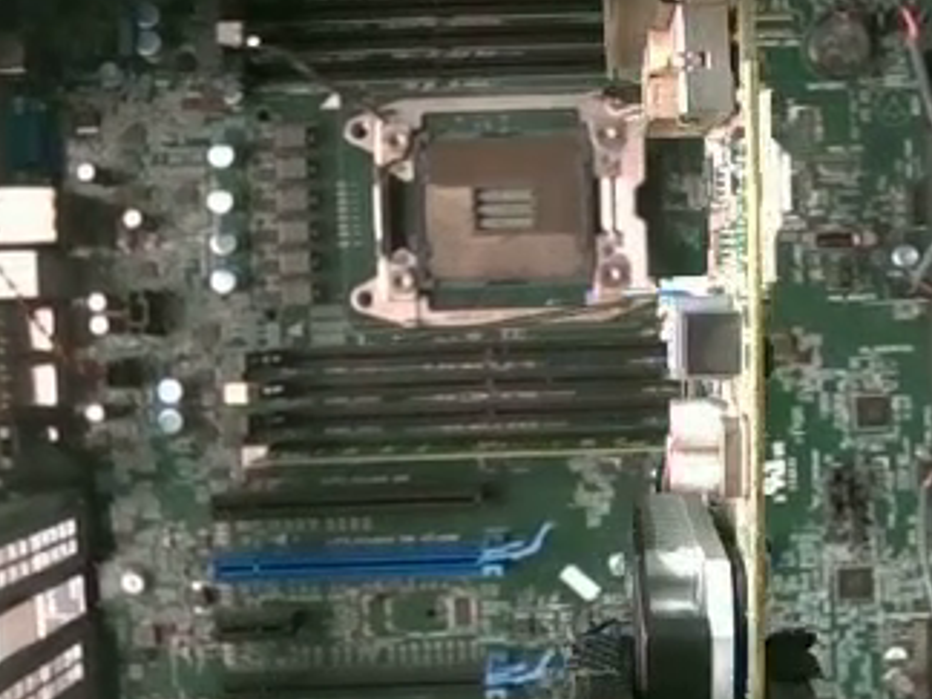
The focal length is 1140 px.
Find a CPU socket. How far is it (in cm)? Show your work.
Position in the image: (501, 194)
Opposite edges: (374, 214), (636, 204)
Apparent span = √((636 − 374)² + (214 − 204)²) = 262 px
True span ≈ 8.7 cm
Distance = focal length × true span / apparent span = 1140 × 8.7 / 262 = 37.9 cm
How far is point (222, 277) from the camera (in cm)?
37.1
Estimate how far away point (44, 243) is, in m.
0.354
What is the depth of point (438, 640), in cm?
38.4
